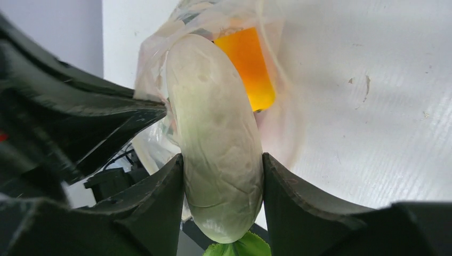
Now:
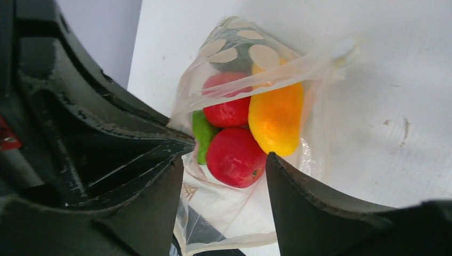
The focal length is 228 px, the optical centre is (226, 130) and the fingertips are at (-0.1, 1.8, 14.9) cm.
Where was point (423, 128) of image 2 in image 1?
[382, 83]
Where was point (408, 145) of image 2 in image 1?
[370, 99]
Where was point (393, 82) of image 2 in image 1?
[355, 41]
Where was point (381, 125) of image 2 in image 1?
[347, 83]
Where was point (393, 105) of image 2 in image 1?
[355, 64]
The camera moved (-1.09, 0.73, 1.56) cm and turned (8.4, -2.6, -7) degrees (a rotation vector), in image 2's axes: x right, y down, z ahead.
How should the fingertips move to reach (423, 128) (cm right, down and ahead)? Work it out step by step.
In image 1: (382, 83)
Lens distortion: small
Corrected for the turn = (382, 83) rotated by (-8.4, 2.6, 7) degrees = (398, 136)
Parallax in x = 398 - 423 = -25 px
Pixels from centre = 398 - 226 = 172 px
Depth = (focal length * move right - pixels from centre * move ahead) / parallax = (228 * (-1.09) - 172 * 1.56) / (-25) = (-248.52 - 268.32) / (-25) = -516.84 / (-25) = 20.7 cm
Right of the camera: about 18.2 cm
Down from the camera: about -0.1 cm
Offset = (right, down, depth) - fingertips = (18.2, -0.1, 20.7) - (-0.1, 1.8, 14.9) = (18.3, -1.9, 5.8) cm
Between the fingers? no
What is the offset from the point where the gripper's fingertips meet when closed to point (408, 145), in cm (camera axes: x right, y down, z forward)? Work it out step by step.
In image 1: (370, 99)
Lens distortion: small
Corrected for the turn = (370, 99) rotated by (-8.4, 2.6, 7) degrees = (385, 151)
Parallax in x = 385 - 408 = -23 px
Pixels from centre = 385 - 226 = 159 px
Depth = (focal length * move right - pixels from centre * move ahead) / parallax = (228 * (-1.09) - 159 * 1.56) / (-23) = (-248.52 - 248.04) / (-23) = -496.56 / (-23) = 21.6 cm
Right of the camera: about 17.6 cm
Down from the camera: about 1.5 cm
Offset = (right, down, depth) - fingertips = (17.6, 1.5, 21.6) - (-0.1, 1.8, 14.9) = (17.7, -0.3, 6.7) cm
Between the fingers? no
